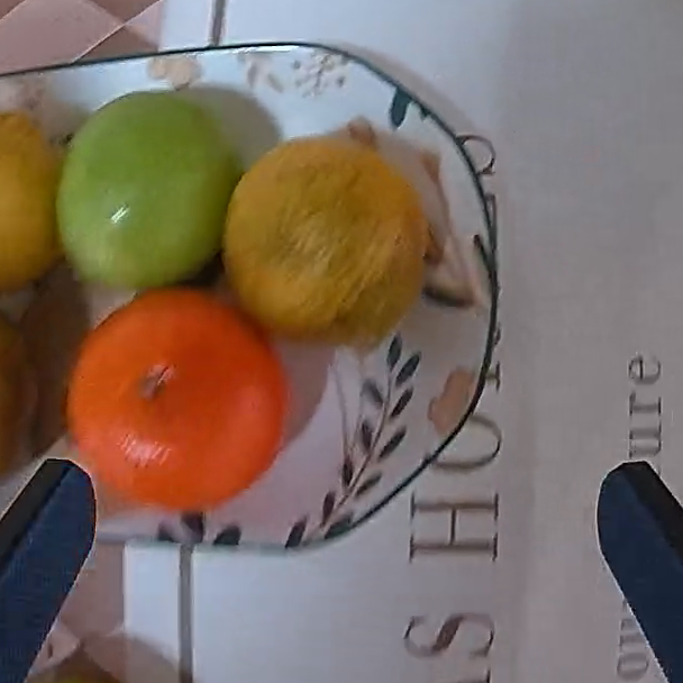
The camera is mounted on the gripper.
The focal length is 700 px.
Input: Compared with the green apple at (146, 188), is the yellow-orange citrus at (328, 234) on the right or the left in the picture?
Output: right
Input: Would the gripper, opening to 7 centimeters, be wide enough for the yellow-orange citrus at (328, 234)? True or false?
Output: true
